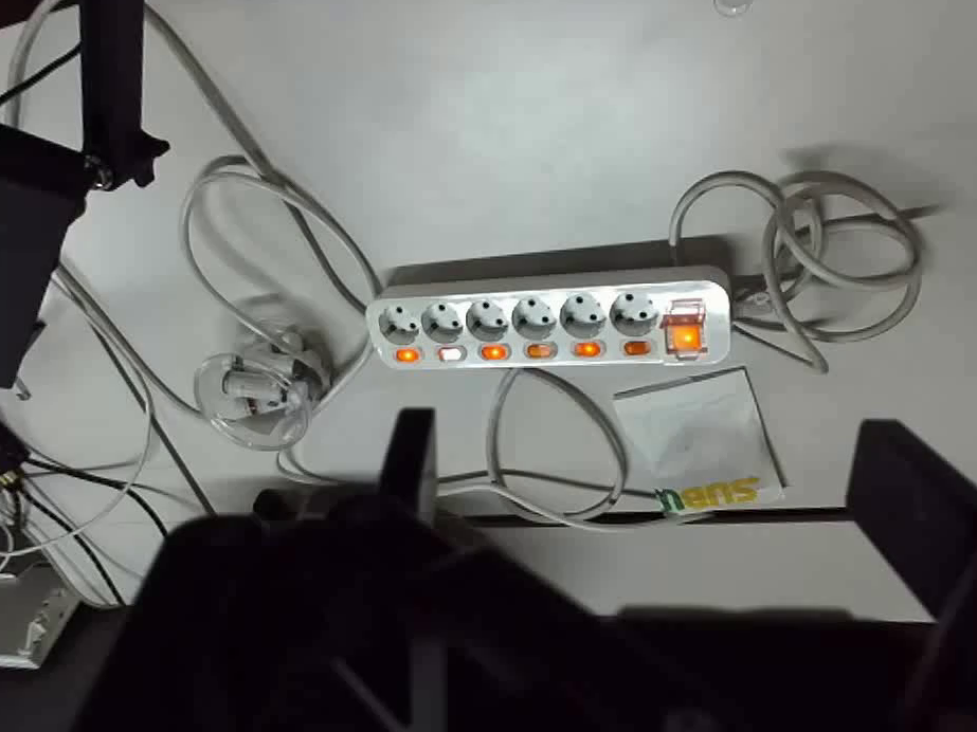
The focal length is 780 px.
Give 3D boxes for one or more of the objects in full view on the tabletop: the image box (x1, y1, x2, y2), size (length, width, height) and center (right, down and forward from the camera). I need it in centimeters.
1. white power cable: [668, 171, 923, 373]; [19.4, 14.1, 9.7]; [23.2, -7.0, 56.9] cm
2. white power strip: [365, 267, 731, 370]; [30.9, 8.3, 5.0]; [4.6, -4.6, 66.9] cm

